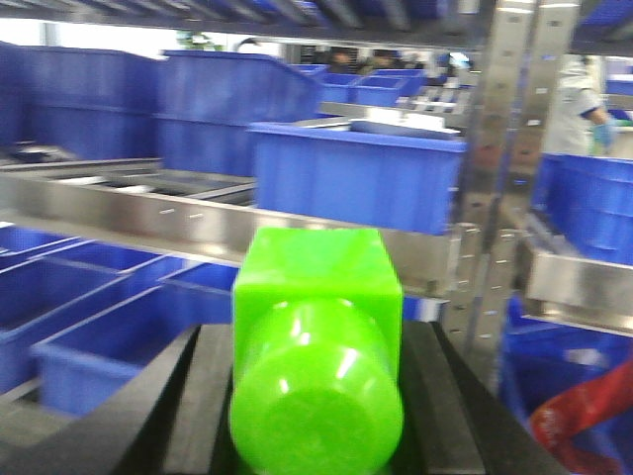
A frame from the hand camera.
Estimate how far from the lens the spot at pixel <76, 194> is. A rough figure will do. Reply in plain English.
=> Somewhere near 884 mm.
Depth estimate for the spot at pixel <413, 134>, please. A rough figure will do. Reply in plain English.
=> Depth: 873 mm.
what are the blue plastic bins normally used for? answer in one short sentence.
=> they're used for storing and carrying things.
Depth estimate for the green block near <316, 328>, please. A rough figure will do. Reply in plain English.
=> I'd say 86 mm.
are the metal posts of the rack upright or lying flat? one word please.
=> upright
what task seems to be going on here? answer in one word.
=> sorting
